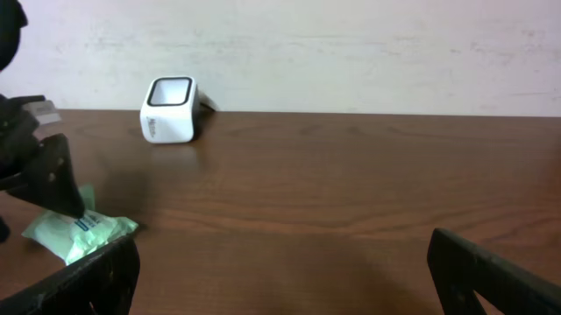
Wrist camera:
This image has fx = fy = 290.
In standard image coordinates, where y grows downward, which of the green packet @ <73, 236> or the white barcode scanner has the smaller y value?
the white barcode scanner
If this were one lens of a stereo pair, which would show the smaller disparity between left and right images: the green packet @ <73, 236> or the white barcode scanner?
the white barcode scanner
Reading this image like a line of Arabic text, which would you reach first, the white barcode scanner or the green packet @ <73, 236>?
the white barcode scanner
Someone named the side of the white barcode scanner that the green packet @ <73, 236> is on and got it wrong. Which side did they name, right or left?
right
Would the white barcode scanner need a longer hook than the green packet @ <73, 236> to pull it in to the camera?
yes
